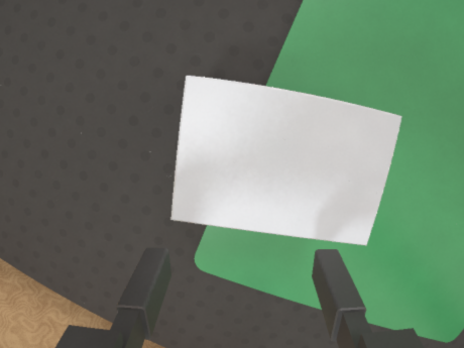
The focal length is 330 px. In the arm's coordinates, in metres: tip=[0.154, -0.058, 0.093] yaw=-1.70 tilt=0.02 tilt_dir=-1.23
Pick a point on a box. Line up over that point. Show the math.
Box: pixel (280, 161)
Going straight down, the gripper lands at: (239, 182)
Error right in the picture ≈ 0.018 m
Error up in the picture ≈ 0.040 m
Picture right, in the arm's axes = (cos(yaw), sin(yaw)) = (cos(-1.70), sin(-1.70)) = (-0.129, -0.992)
Picture up, in the arm's axes = (-sin(yaw), cos(yaw)) = (0.992, -0.129)
Move = error right × picture right + error up × picture up = 0.018 × (-0.129, -0.992) + 0.040 × (0.992, -0.129) = (0.037, -0.023) m
New position = tip + move = (0.154, -0.058) + (0.037, -0.023) = (0.191, -0.081) m
Length of the move = √(0.037² + (-0.023)²) = 0.044 m
Lined up to begin with (within 0.02 m)? 0.044 ≥ 0.02, so no
